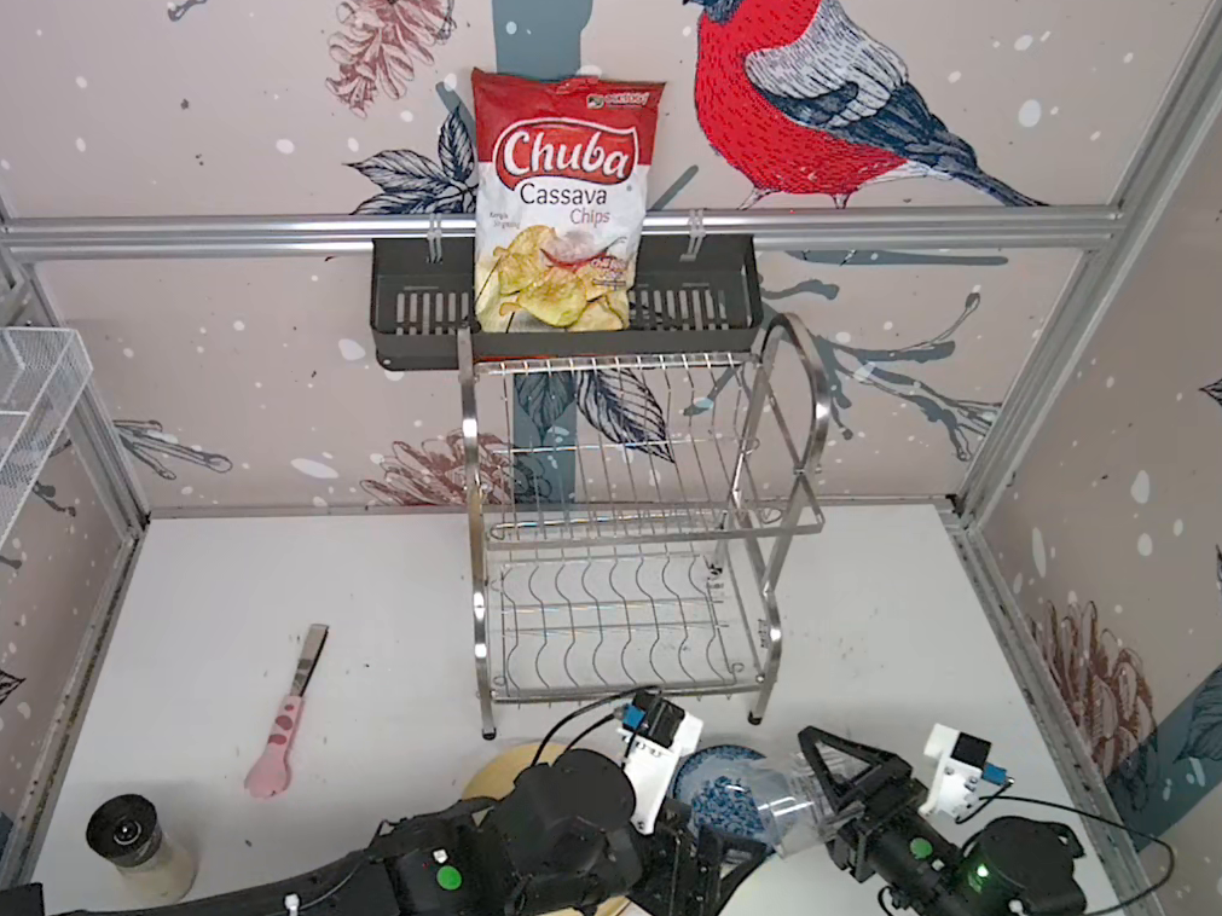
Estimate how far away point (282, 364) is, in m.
1.099
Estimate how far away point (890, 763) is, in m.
0.691
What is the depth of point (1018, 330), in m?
1.068
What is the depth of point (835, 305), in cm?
104.5
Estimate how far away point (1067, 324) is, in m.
1.028
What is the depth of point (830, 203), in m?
0.962
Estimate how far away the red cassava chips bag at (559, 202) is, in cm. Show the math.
Physical span ~ 16.5 cm
Edge pixels: (475, 202), (643, 202)
Span in the image = 643 - 475 = 168 px
Focal length ~ 880 px
Depth = focal length * physical span / span in the image = 880 * 16.5 / 168 = 86.4 cm
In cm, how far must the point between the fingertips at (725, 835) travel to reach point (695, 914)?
9.7
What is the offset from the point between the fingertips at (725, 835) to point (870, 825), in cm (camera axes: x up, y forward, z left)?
1.1, -1.3, -10.7
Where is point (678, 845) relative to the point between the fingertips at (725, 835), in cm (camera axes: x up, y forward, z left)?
2.1, -9.5, 5.5
